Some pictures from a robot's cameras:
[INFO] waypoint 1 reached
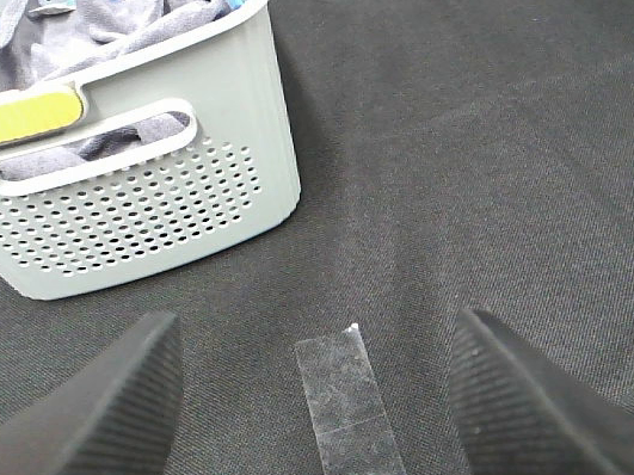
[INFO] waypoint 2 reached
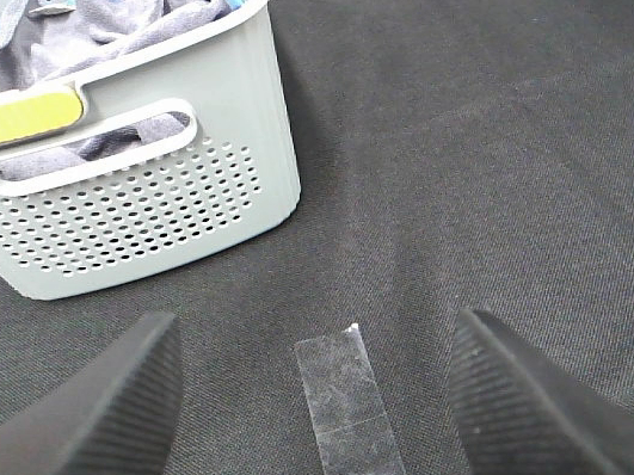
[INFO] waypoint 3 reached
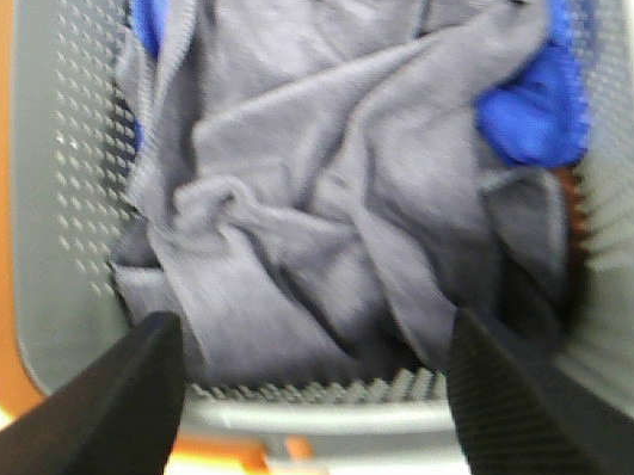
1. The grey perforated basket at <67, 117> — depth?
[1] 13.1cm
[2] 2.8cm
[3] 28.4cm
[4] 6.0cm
[3] 28.4cm
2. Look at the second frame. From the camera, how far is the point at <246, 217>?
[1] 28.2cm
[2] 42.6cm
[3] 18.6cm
[2] 42.6cm
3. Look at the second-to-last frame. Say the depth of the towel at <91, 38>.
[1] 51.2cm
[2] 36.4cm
[1] 51.2cm
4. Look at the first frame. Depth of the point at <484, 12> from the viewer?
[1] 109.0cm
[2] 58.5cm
[2] 58.5cm
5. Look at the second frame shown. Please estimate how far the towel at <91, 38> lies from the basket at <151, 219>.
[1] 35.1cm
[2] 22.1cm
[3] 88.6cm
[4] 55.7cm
[2] 22.1cm
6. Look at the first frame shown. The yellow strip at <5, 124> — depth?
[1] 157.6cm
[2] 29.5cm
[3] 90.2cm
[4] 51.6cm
[2] 29.5cm
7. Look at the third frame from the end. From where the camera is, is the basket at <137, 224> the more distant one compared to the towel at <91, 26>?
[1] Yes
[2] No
[2] No
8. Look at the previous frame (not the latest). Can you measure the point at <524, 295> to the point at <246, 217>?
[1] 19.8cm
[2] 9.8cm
[1] 19.8cm
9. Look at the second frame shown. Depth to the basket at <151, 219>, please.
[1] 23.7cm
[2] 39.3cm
[2] 39.3cm
